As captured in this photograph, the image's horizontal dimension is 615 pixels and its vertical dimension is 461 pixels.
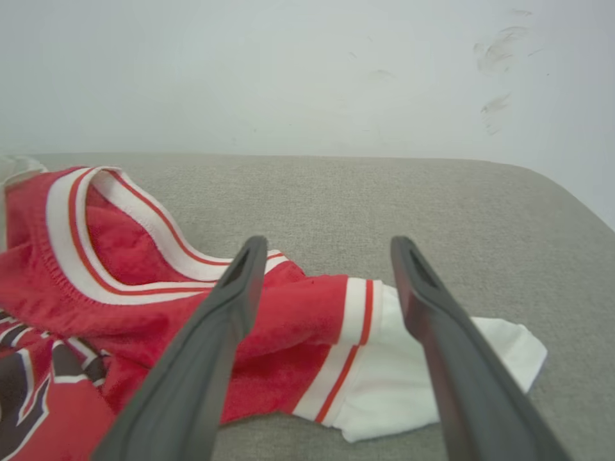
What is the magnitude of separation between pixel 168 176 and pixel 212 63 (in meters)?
0.279

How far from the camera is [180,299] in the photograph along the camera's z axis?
0.167m

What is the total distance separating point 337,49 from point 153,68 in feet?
1.034

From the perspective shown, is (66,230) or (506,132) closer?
(66,230)

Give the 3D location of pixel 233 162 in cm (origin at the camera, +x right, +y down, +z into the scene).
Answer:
(-9.4, -8.8, 40.3)

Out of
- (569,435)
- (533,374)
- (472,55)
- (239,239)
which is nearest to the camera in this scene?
(569,435)

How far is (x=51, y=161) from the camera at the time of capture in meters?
0.410

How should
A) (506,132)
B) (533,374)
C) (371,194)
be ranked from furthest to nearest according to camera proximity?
(506,132), (371,194), (533,374)

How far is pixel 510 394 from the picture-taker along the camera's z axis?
57 millimetres

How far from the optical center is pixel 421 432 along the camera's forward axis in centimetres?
15.0

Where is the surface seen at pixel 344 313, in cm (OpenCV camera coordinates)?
(1.7, 3.9, 14.6)

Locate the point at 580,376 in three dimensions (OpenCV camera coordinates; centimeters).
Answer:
(15.8, 8.6, 16.7)

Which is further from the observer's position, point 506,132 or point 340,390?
point 506,132

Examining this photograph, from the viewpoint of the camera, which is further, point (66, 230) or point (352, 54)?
point (352, 54)

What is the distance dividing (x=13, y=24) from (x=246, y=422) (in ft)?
2.369

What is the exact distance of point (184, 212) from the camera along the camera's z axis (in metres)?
0.289

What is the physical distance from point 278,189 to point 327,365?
20.1 centimetres

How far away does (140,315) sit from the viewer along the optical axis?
157mm

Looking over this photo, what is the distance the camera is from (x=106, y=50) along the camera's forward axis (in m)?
0.522

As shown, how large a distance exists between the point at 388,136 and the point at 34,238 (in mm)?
542

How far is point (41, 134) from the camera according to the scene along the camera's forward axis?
61.9cm

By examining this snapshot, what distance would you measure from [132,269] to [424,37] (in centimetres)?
53.2

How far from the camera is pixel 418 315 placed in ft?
0.268
